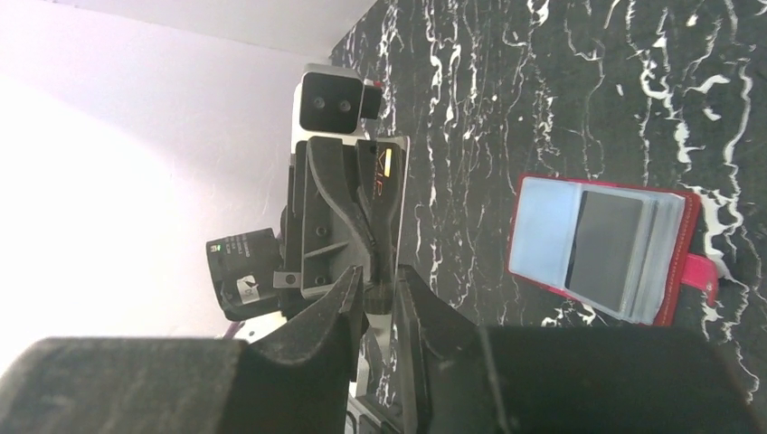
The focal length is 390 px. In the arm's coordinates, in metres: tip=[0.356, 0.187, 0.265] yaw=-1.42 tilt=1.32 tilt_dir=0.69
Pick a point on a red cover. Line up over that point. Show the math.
Red cover: pixel (691, 221)
Going straight down, the gripper lands at: (696, 263)
Offset right in the image ~ -0.001 m
Offset up in the image ~ 0.028 m
Image right, in the arm's axes = (cos(yaw), sin(yaw)) = (cos(-1.42), sin(-1.42)) = (0.150, -0.989)
Image up, in the arm's axes = (-sin(yaw), cos(yaw)) = (0.989, 0.150)
Move = offset right * image right + offset up * image up = -0.001 * (0.150, -0.989) + 0.028 * (0.989, 0.150) = (0.028, 0.005) m
Target = tip + move = (0.356, 0.187) + (0.028, 0.005) = (0.384, 0.192) m
Distance to move = sqrt(0.028**2 + 0.005**2) = 0.028 m
Lined up before the move (within 0.02 m)? 0.028 >= 0.02, so no
